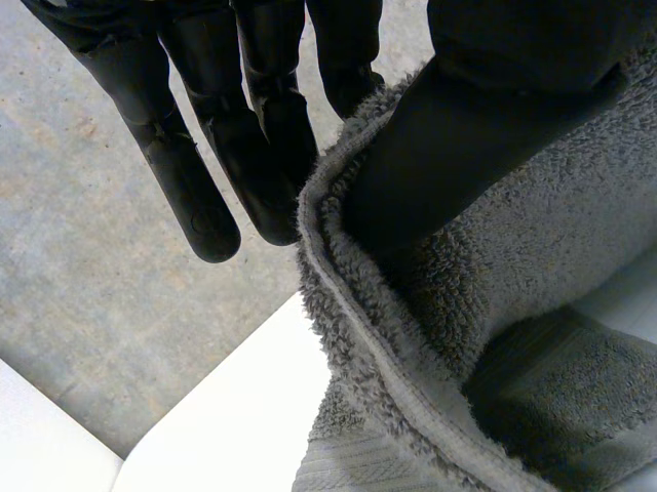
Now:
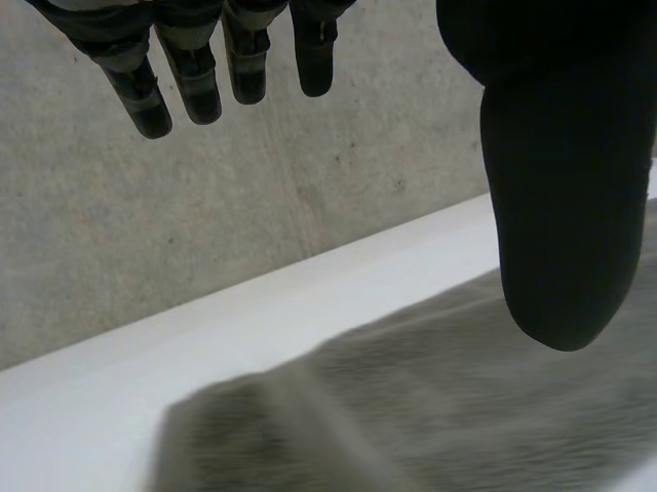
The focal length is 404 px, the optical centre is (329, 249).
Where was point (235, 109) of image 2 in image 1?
hidden
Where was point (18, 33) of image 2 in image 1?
out of view
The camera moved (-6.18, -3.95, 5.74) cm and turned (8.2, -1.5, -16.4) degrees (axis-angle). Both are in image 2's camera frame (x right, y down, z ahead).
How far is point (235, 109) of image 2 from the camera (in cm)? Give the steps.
Match in image 1: hidden, so can't triangulate
Depth: about 60.9 cm
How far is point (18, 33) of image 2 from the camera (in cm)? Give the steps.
Match in image 1: out of view, so can't triangulate
Depth: about 54.4 cm
